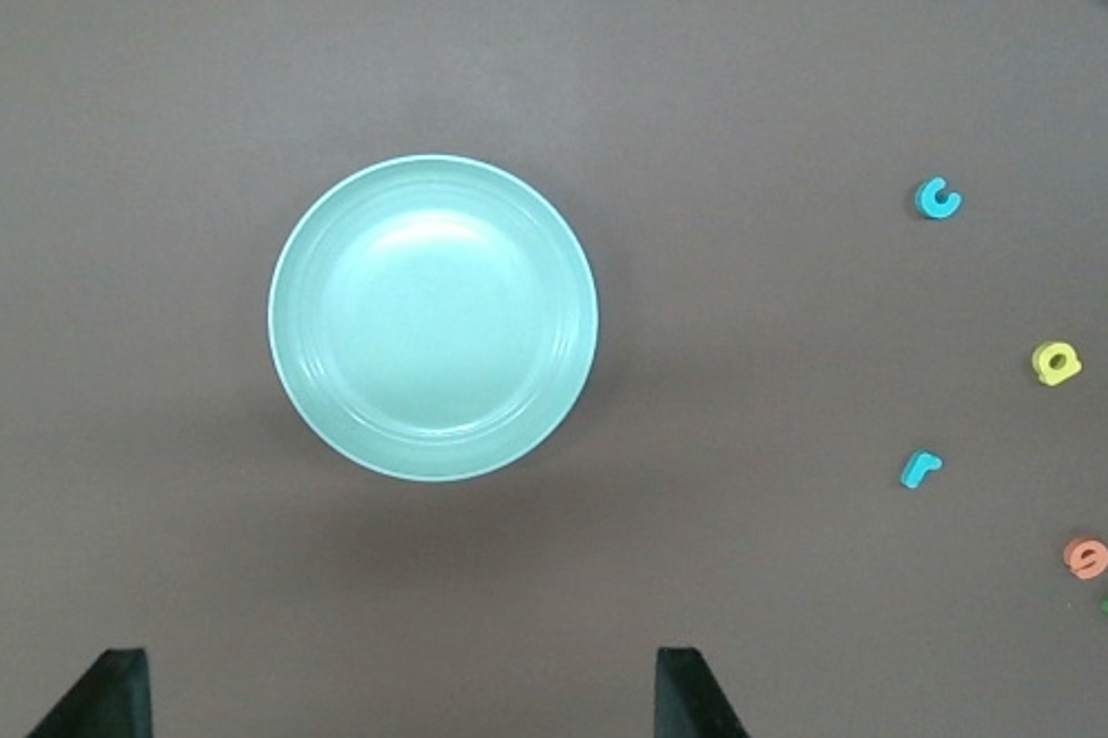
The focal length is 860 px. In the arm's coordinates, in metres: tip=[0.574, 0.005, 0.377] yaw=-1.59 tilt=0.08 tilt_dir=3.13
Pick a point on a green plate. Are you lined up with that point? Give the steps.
Green plate: pixel (435, 320)
Where the gripper would land: (441, 342)
Error right in the image ≈ -0.003 m
Error up in the image ≈ 0.014 m
Image right, in the arm's axes = (cos(yaw), sin(yaw)) = (cos(-1.59), sin(-1.59)) = (-0.019, -1.000)
Image up, in the arm's axes = (-sin(yaw), cos(yaw)) = (1.000, -0.019)
Move = error right · image right + error up · image up = -0.003 · (-0.019, -1.000) + 0.014 · (1.000, -0.019) = (0.014, 0.003) m
Target = tip + move = (0.574, 0.005) + (0.014, 0.003) = (0.588, 0.008) m
Length of the move = √(0.014² + 0.003²) = 0.014 m
Lined up (within 0.02 m)? 0.014 < 0.02, so yes
